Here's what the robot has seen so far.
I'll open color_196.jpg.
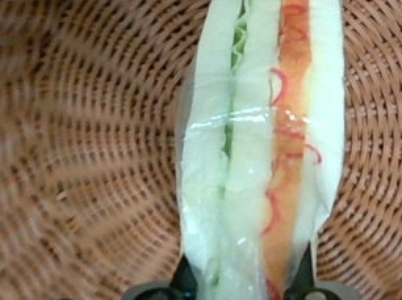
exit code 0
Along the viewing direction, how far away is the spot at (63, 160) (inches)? About 10.5 inches
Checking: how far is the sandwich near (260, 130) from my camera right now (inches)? About 5.8 inches
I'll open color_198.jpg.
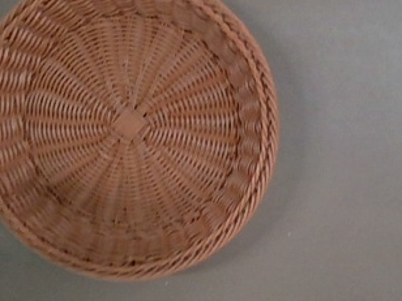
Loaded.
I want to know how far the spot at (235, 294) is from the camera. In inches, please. About 21.3 inches
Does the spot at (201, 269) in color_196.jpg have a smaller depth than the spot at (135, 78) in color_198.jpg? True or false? True
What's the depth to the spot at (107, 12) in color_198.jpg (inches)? About 19.9 inches
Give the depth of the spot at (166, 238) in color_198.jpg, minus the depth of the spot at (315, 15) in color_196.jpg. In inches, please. 14.0 inches
